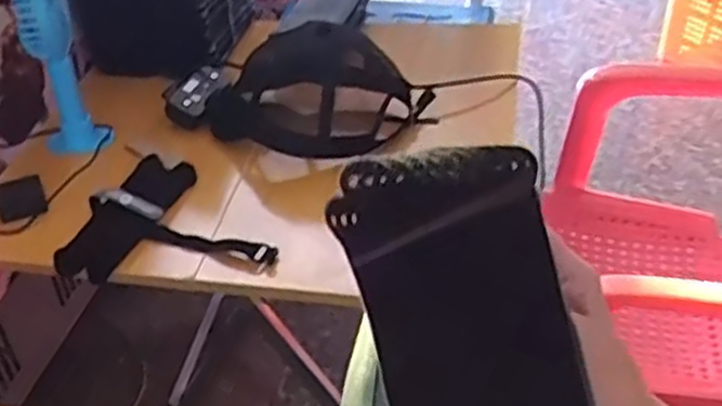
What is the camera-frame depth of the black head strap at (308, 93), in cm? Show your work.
Opposite edges: (212, 96), (436, 96)
True size across the view ≈ 26.6 cm
Apparent size = 436 - 212 = 224 px
Focal length ≈ 790 px
Distance from the camera = focal length × true size / apparent size = 790 × 26.6 / 224 = 93.8 cm
